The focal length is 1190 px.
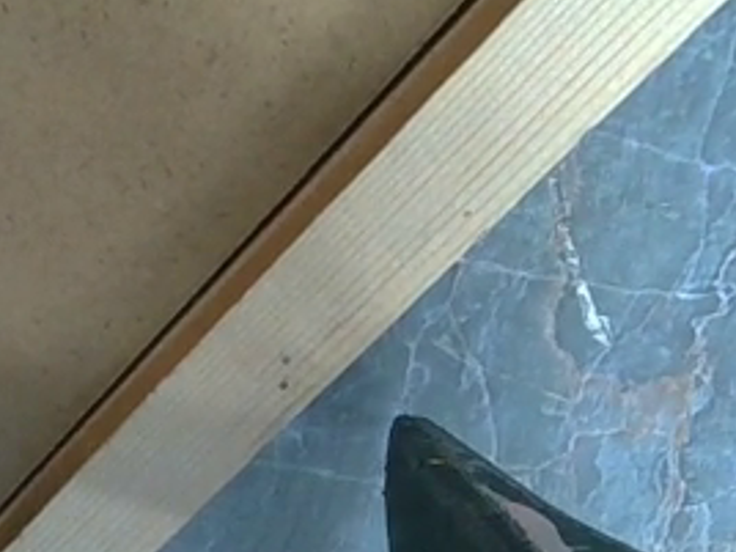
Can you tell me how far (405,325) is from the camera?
0.153m

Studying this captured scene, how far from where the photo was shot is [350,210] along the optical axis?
0.128 meters

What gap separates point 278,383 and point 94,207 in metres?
0.029

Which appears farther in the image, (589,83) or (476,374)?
(476,374)

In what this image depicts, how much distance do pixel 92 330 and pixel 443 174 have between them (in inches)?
1.76

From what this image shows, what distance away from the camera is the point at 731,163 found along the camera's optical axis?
0.486 feet

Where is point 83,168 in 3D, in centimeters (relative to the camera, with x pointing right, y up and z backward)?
(-3.1, 1.2, -12.8)

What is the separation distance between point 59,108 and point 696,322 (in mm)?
84

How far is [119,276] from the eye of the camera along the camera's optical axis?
0.135m

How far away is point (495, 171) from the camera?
12.7cm

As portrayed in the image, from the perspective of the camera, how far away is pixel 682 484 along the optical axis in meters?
0.170

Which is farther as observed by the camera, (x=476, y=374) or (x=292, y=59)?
(x=476, y=374)

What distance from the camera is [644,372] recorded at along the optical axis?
0.161 metres

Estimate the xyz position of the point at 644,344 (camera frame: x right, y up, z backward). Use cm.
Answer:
(3.4, -0.9, -15.9)

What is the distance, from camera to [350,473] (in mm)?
164

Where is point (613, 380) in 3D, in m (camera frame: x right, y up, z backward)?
(0.031, -0.013, -0.161)

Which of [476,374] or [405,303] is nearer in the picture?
[405,303]

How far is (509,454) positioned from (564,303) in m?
0.024

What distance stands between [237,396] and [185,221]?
2.2 cm

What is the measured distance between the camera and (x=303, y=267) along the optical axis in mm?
131

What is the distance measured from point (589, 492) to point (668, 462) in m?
0.011
